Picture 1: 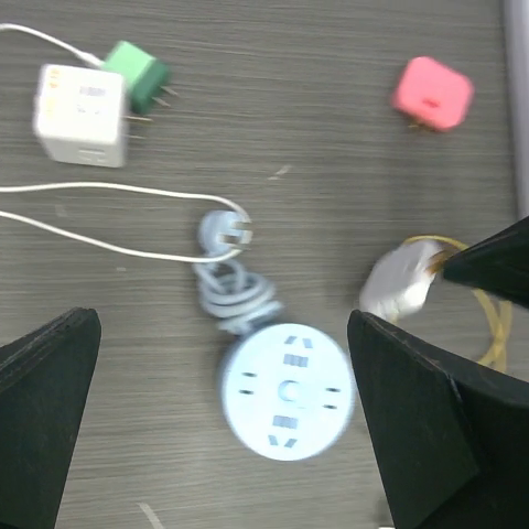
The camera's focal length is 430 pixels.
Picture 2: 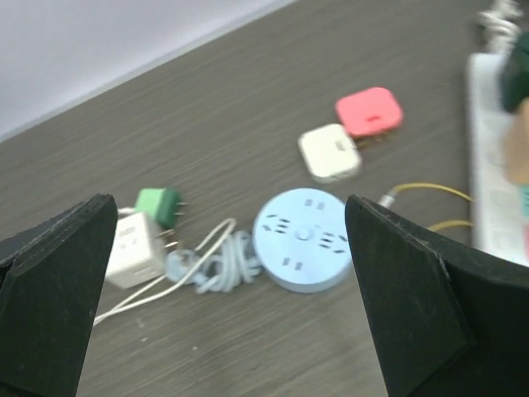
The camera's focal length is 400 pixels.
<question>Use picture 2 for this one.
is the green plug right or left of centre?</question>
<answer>left</answer>
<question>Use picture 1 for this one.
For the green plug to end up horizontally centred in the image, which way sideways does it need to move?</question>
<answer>right</answer>
